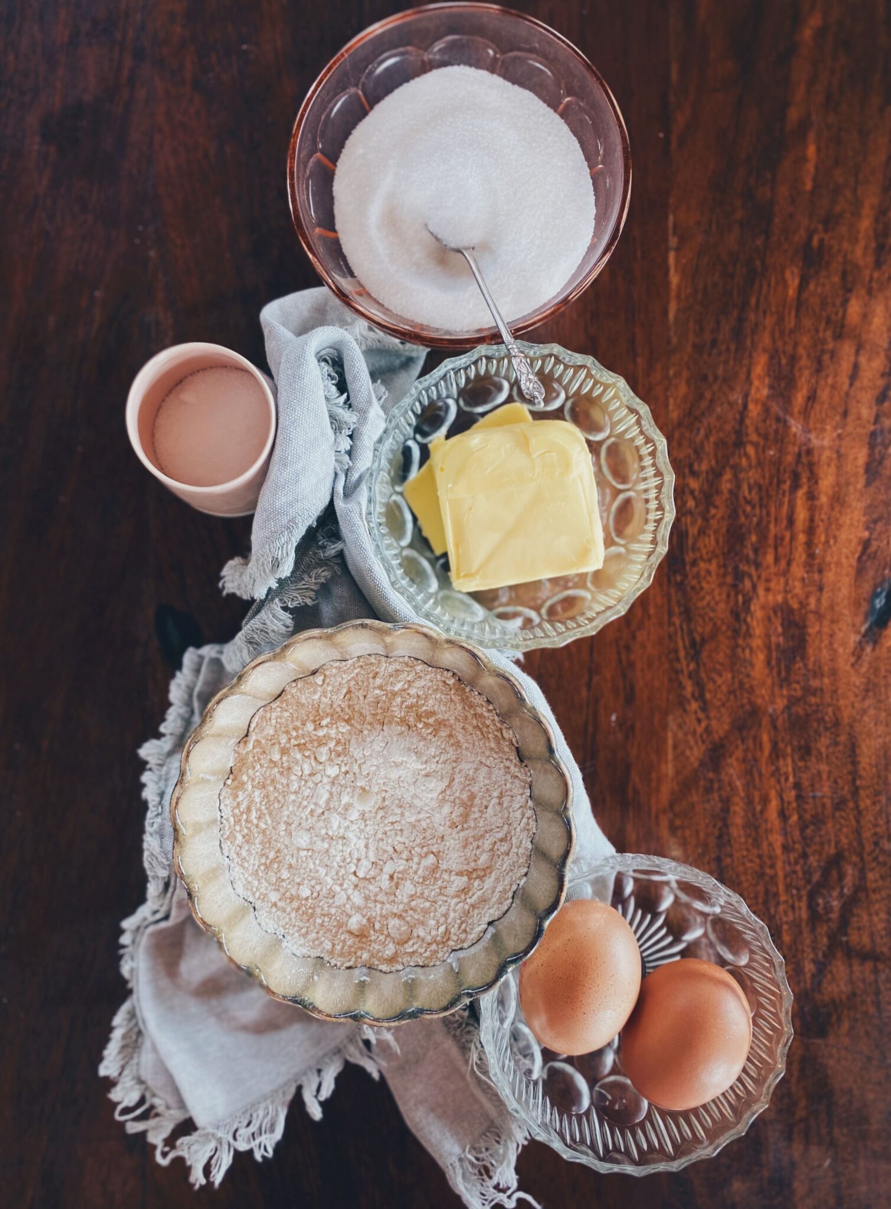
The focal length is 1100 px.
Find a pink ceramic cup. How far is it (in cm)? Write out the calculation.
Pixel: (150, 404)
Endpoints: (160, 352), (238, 515)
Size in the image = sqrt((238 - 160)^2 + (515 - 352)^2) = 181 px
Actual size ≈ 7.1 cm
Distance from the camera = focal length * actual size / size in the image = 1100 * 7.1 / 181 = 43.1 cm
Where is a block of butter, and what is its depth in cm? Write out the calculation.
Pixel: (518, 505)
Endpoints: (460, 435), (575, 572)
Size in the image = sqrt((575 - 460)^2 + (572 - 435)^2) = 179 px
Actual size ≈ 6.9 cm
Distance from the camera = focal length * actual size / size in the image = 1100 * 6.9 / 179 = 42.4 cm
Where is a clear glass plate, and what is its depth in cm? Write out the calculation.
Pixel: (597, 1078)
Endpoints: (564, 1156), (733, 892)
Size in the image = sqrt((733 - 564)^2 + (1156 - 892)^2) = 313 px
Actual size ≈ 12.5 cm
Distance from the camera = focal length * actual size / size in the image = 1100 * 12.5 / 313 = 43.9 cm
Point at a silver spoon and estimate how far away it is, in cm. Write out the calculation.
Pixel: (509, 342)
Endpoints: (429, 229), (543, 405)
Size in the image = sqrt((543 - 429)^2 + (405 - 229)^2) = 210 px
Actual size ≈ 8.2 cm
Distance from the camera = focal length * actual size / size in the image = 1100 * 8.2 / 210 = 43.0 cm
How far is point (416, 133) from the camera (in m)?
0.44
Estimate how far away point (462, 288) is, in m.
0.44
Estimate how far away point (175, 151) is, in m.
0.48
